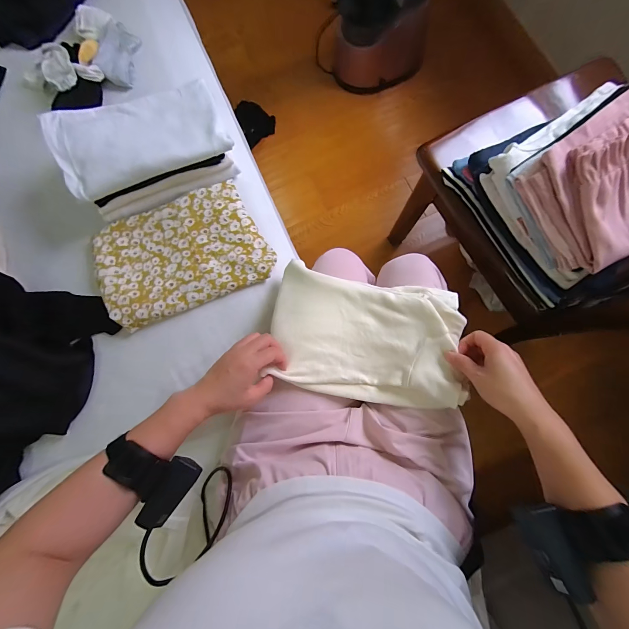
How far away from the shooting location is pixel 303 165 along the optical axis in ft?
3.52

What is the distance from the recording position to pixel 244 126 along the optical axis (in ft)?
3.42

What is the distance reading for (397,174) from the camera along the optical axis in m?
1.07

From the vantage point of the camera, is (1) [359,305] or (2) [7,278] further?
(2) [7,278]

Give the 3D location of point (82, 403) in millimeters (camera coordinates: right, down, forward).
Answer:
(-388, 149, 493)

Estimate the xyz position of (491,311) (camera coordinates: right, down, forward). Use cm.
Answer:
(55.5, -0.9, 92.4)

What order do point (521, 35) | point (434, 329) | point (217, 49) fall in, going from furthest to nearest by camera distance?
point (217, 49) → point (521, 35) → point (434, 329)

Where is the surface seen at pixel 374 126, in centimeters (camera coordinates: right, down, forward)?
(22.4, -69.9, 109.6)

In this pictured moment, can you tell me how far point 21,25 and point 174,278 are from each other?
628 mm

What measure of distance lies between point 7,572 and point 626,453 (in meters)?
1.57

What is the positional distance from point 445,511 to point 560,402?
1.05 meters

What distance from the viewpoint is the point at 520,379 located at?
0.32 meters

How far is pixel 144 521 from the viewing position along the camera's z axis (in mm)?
306

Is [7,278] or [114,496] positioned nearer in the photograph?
[114,496]

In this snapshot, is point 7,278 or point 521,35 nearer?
point 7,278

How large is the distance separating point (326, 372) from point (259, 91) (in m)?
1.16

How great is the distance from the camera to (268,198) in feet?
1.85

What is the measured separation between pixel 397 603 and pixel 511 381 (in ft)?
0.78

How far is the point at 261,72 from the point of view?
3.646 feet

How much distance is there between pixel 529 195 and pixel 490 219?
0.13 m

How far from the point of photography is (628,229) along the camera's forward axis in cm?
40.4

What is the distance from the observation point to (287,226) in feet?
3.38

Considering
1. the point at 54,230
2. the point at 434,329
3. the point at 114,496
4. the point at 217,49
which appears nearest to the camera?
the point at 114,496
